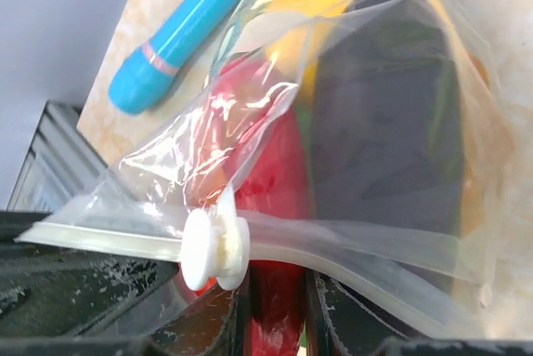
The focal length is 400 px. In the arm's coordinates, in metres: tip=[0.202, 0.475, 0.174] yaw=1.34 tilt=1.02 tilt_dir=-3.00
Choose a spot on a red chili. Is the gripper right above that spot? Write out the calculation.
Red chili: at (278, 201)
Spot straight below the gripper: (283, 258)
Gap right in the image ≈ 0.019 m
Gap up in the image ≈ 0.019 m
Image right, in the arm's axes = (cos(yaw), sin(yaw)) = (cos(1.34), sin(1.34)) = (0.229, 0.973)
Image up, in the arm's axes = (-sin(yaw), cos(yaw)) = (-0.973, 0.229)
Move = gap right · image right + gap up · image up = 0.019 · (0.229, 0.973) + 0.019 · (-0.973, 0.229) = (-0.014, 0.023) m
Goal = tip + move = (0.202, 0.475) + (-0.014, 0.023) = (0.188, 0.498) m
Distance to move = √((-0.014)² + 0.023²) = 0.027 m
Lined up (within 0.02 m)? 0.027 ≥ 0.02, so no
